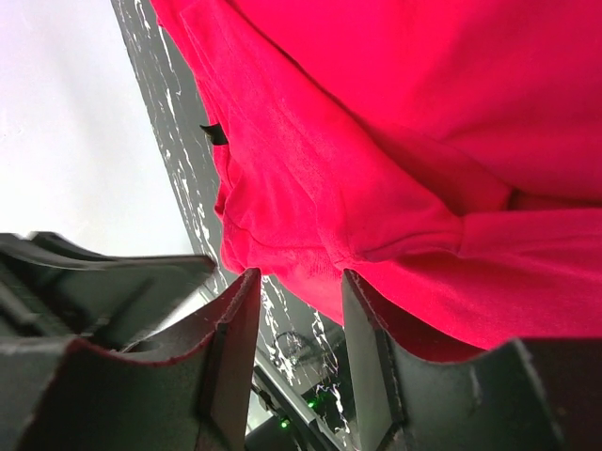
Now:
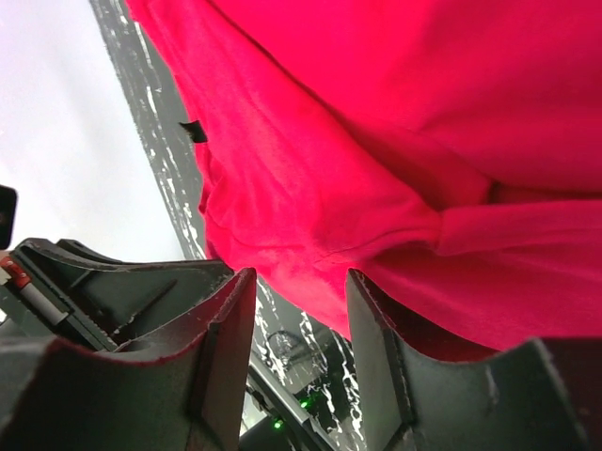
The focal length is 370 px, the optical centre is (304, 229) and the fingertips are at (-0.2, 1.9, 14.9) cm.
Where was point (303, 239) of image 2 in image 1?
[324, 240]
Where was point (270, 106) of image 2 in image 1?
[296, 113]
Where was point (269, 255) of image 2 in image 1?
[288, 255]
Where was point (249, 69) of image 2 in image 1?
[277, 77]
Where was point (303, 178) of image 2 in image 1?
[326, 181]
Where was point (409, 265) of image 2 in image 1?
[430, 266]
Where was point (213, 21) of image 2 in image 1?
[243, 30]
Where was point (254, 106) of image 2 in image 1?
[280, 112]
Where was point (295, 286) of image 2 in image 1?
[313, 285]
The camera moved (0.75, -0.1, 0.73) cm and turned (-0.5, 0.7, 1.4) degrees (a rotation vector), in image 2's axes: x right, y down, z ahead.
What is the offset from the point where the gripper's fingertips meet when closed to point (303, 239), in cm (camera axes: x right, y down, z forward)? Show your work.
Match in image 1: (324, 240)
Lens distortion: small
With the camera's turn undone = (324, 240) rotated by (0.5, -0.7, -1.4) degrees = (320, 236)
Shift in x = 320 - 303 = 17 px
Pixels from centre = 320 - 304 = 16 px
Depth = (focal length * move right - pixels from centre * move ahead) / shift = (370 * 0.75 - 16 * 0.73) / 17 = (277.5 - 11.68) / 17 = 265.82 / 17 = 15.6 cm
Right of the camera = (x - centre x) * depth / focal length = (303 - 304) * 15.6 / 370 = 0.0 cm
Down from the camera = (y - centre y) * depth / focal length = (239 - 229) * 15.6 / 370 = 0.4 cm
From the fingertips = (right, down, depth) - fingertips = (0.0, 0.4, 15.6) - (-0.2, 1.9, 14.9) = (0.2, -1.5, 0.7) cm
If I closed now, would that point be between the fingertips? no
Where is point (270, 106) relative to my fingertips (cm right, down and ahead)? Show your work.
Match in image 1: (296, 113)
Lens distortion: small
With the camera's turn undone = (296, 113) rotated by (0.5, -0.7, -1.4) degrees = (289, 110)
Shift in x = 289 - 270 = 19 px
Pixels from centre = 289 - 304 = -15 px
Depth = (focal length * move right - pixels from centre * move ahead) / shift = (370 * 0.75 - (-15) * 0.73) / 19 = (277.5 - (-10.95)) / 19 = 288.45 / 19 = 15.2 cm
Right of the camera = (x - centre x) * depth / focal length = (270 - 304) * 15.2 / 370 = -1.4 cm
Down from the camera = (y - centre y) * depth / focal length = (106 - 229) * 15.2 / 370 = -5.1 cm
From the fingertips = (right, down, depth) - fingertips = (-1.4, -5.1, 15.2) - (-0.2, 1.9, 14.9) = (-1.2, -7.0, 0.3) cm
If I closed now, would that point be between the fingertips? no
